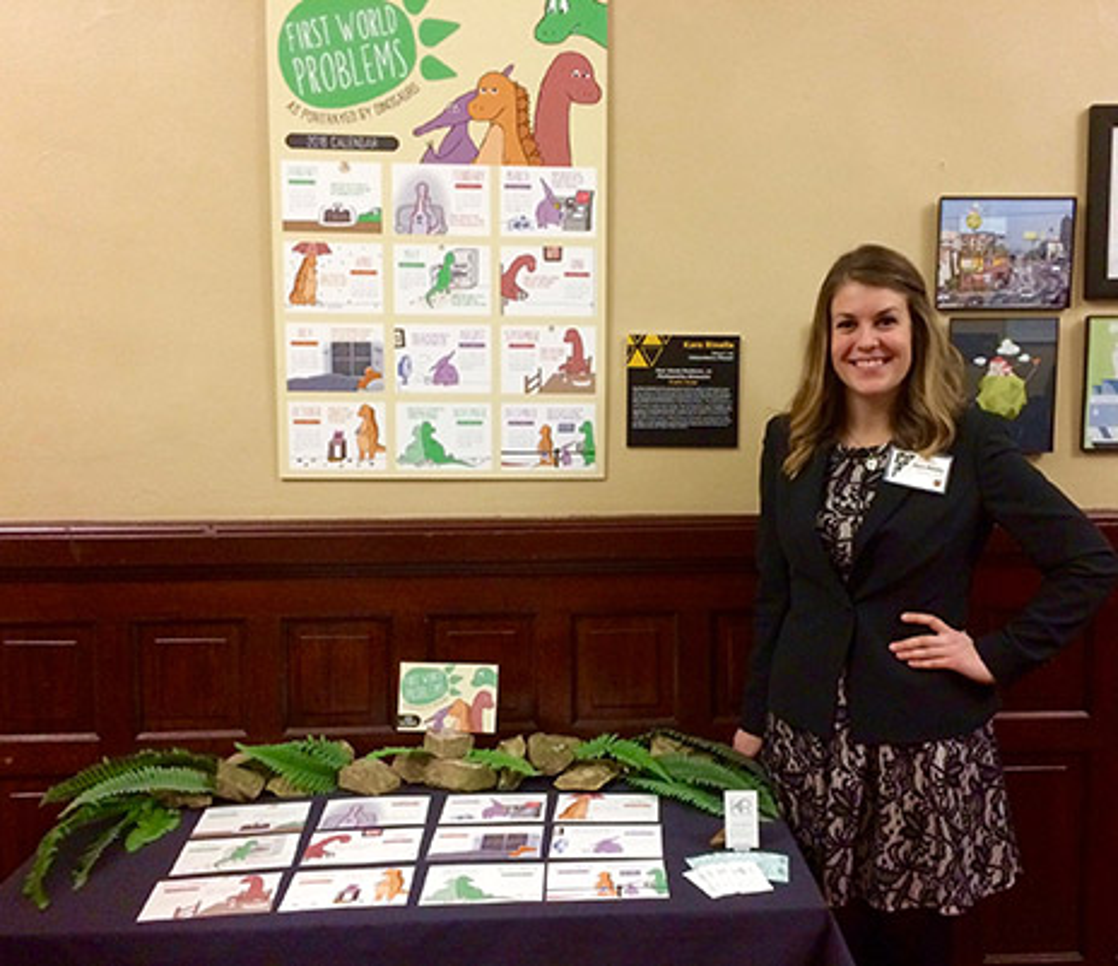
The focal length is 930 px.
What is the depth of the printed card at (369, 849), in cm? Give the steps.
Edges: (304, 850), (421, 845)
Real size ≈ 20.4 cm
Size in pixels = √((421 − 304)² + (850 − 845)²) = 117 px
Depth = focal length × real size ÷ size in pixels = 930 × 20.4 ÷ 117 = 162.2 cm
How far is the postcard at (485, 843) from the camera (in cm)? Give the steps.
Edges: (429, 845), (543, 843)
Real size ≈ 20.1 cm
Size in pixels = √((543 − 429)² + (845 − 843)²) = 114 px
Depth = focal length × real size ÷ size in pixels = 930 × 20.1 ÷ 114 = 164.0 cm
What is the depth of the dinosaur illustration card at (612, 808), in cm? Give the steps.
Edges: (554, 807), (659, 807)
Real size ≈ 20.0 cm
Size in pixels = 659 − 554 = 105 px
Depth = focal length × real size ÷ size in pixels = 930 × 20.0 ÷ 105 = 177.1 cm
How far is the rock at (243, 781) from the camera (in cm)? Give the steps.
Edges: (215, 781), (266, 781)
Real size ≈ 9.9 cm
Size in pixels = 266 − 215 = 51 px
Depth = focal length × real size ÷ size in pixels = 930 × 9.9 ÷ 51 = 180.5 cm
